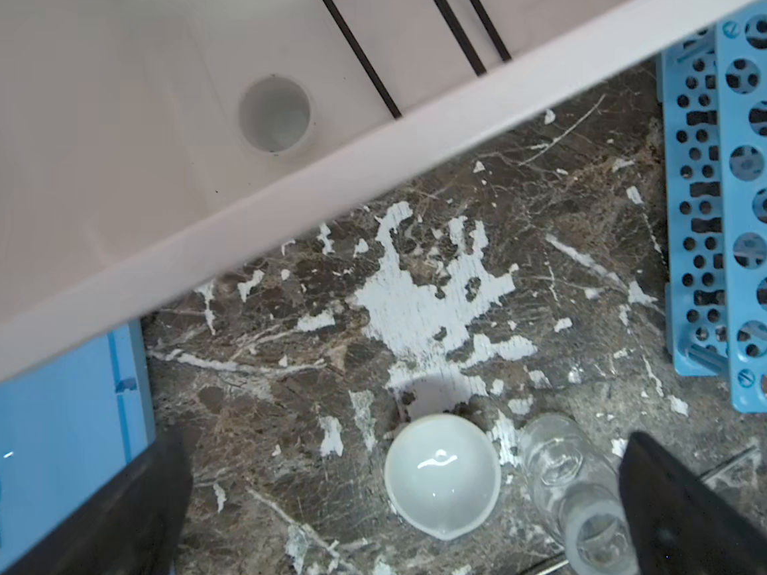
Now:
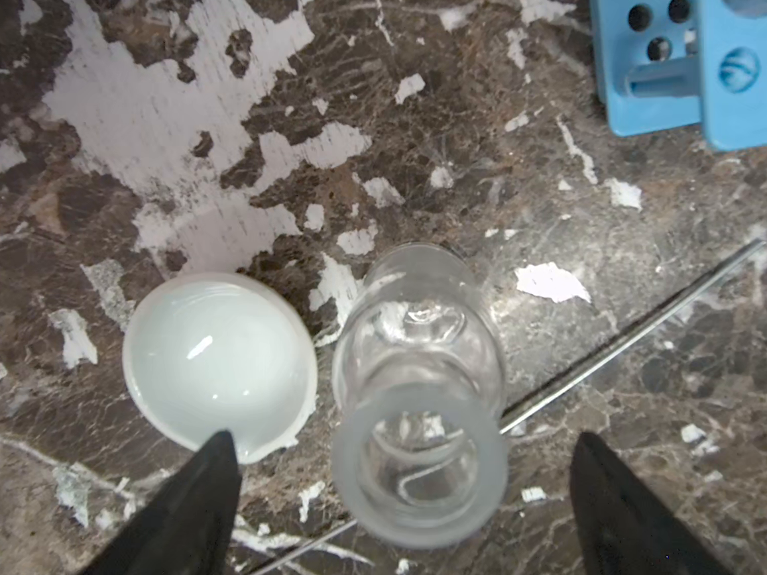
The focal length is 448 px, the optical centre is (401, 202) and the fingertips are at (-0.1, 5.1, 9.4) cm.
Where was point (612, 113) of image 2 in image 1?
[675, 361]
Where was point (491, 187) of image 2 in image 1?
[602, 387]
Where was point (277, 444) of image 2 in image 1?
[466, 531]
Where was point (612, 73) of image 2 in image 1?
[677, 342]
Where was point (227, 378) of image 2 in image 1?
[443, 483]
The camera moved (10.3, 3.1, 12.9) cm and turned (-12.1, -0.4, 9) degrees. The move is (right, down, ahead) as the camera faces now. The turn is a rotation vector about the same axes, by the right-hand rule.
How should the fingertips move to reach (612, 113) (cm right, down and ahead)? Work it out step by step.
Same point in image 1: (675, 361)
Lens distortion: small, but non-square pixels can throw off triangulation
Depth ≈ 14.0 cm
Right of the camera ≈ 6.6 cm
Down from the camera ≈ -2.6 cm
Offset = (right, down, depth) − fingertips = (6.6, -2.6, 14.0) − (-0.1, 5.1, 9.4) = (6.7, -7.7, 4.6) cm
Would closing now pinch that exact spot? no
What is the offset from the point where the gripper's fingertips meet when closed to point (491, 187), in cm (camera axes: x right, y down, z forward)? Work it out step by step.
Same point in image 1: (602, 387)
Lens distortion: small
Without the rotation = (602, 387) rotated by (12.1, 0.4, -9) degrees = (613, 253)
Parallax in x = 613 − 491 = 122 px
Pixels from centre = 613 − 401 = 212 px
Depth = (focal length × move right − pixels from centre × move ahead) ÷ parallax = (448 × 10.3 − 212 × 12.9) ÷ 122 = (4614.4 − 2734.8) ÷ 122 = 1879.6 ÷ 122 = 15.4 cm
Right of the camera = (x − centre x) × depth ÷ focal length = (491 − 401) × 15.4 ÷ 448 = 3.1 cm
Down from the camera = (y − centre y) × depth ÷ focal length = (187 − 202) × 15.4 ÷ 448 = -0.5 cm
Offset = (right, down, depth) − fingertips = (3.1, -0.5, 15.4) − (-0.1, 5.1, 9.4) = (3.2, -5.6, 6.0) cm
Would closing now pinch that exact spot? no
